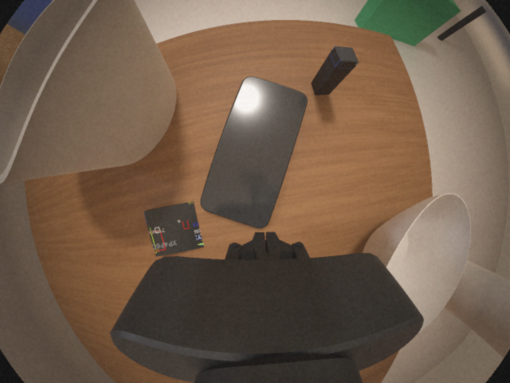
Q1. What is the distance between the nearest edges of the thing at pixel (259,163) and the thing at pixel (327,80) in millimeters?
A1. 12 mm

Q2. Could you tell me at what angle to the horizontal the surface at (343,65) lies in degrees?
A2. 89 deg

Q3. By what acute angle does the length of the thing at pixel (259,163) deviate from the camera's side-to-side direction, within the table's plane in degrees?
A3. 72 deg

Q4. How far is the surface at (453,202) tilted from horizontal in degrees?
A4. 73 deg

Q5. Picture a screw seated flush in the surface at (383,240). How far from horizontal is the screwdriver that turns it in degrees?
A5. 24 deg

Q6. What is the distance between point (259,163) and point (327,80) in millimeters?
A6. 101 mm

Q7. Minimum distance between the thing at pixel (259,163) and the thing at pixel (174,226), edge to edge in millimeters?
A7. 9 mm

